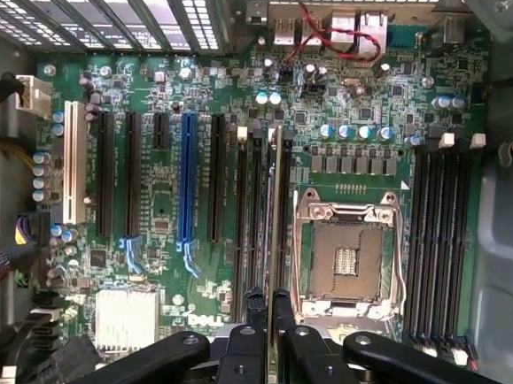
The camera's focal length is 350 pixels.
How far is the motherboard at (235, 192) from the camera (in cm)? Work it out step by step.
Physical size ≈ 32.0 cm
Edges: (37, 201), (477, 182)
Apparent size = √((477 - 37)² + (201 - 182)²) = 440 px
Distance from the camera = focal length · physical size / apparent size = 350 · 32.0 / 440 = 25.5 cm
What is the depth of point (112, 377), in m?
0.082
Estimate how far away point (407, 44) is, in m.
0.238
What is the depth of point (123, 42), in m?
0.232
